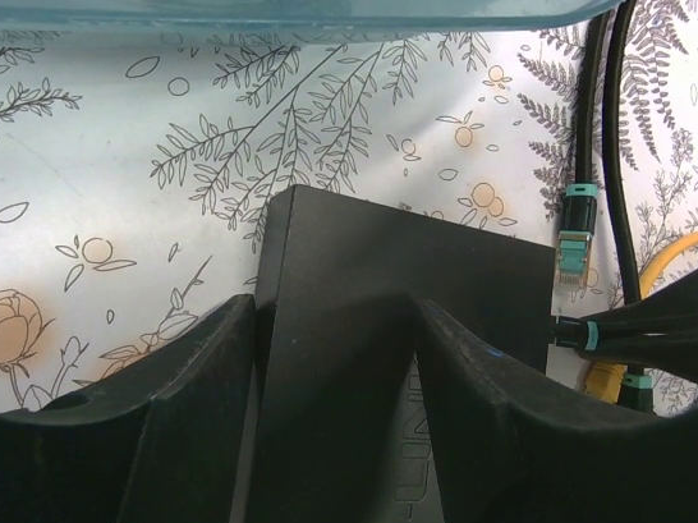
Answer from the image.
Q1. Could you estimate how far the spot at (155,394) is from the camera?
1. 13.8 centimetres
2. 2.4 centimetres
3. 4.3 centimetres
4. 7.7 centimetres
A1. 4. 7.7 centimetres

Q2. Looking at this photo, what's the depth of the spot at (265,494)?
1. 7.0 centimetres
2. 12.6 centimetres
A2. 2. 12.6 centimetres

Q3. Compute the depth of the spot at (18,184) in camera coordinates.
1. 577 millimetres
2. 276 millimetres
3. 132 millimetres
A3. 3. 132 millimetres

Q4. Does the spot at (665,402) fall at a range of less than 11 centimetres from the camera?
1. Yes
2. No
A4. 2. No

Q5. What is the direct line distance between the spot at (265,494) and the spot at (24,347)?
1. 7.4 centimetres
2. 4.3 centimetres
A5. 1. 7.4 centimetres

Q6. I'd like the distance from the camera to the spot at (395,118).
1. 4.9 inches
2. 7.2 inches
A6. 2. 7.2 inches

